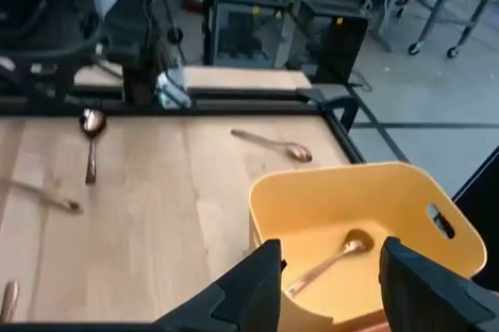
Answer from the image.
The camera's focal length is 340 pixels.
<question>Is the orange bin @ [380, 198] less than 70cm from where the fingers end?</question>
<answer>yes</answer>
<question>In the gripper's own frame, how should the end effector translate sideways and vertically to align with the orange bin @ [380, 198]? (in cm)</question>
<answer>right by 11.9 and down by 13.7</answer>
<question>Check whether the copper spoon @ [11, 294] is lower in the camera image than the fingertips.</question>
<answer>yes</answer>
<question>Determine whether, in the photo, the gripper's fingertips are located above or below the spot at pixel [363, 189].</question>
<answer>below</answer>
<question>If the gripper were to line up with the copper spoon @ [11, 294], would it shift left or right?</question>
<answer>left</answer>
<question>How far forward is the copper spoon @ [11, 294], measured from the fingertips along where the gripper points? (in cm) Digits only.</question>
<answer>21.1</answer>
